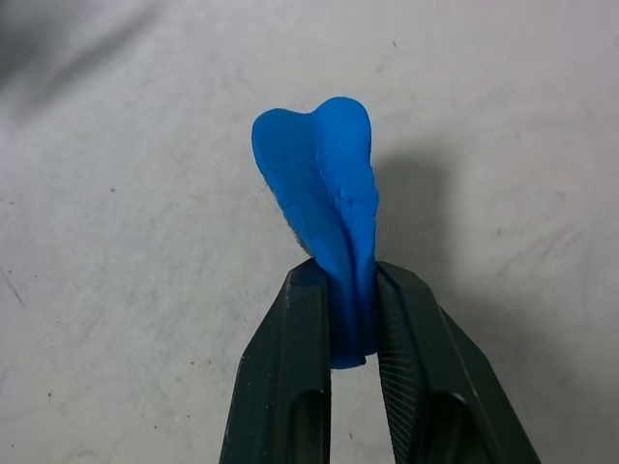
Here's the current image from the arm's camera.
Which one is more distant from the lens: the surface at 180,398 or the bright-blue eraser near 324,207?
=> the surface at 180,398
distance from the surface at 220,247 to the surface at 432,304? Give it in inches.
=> 3.8 inches
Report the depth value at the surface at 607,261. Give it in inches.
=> 4.6 inches
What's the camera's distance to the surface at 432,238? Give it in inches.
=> 5.1 inches
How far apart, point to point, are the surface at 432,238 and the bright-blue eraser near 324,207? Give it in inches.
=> 2.2 inches
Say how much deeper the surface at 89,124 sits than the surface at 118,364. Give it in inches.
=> 1.6 inches
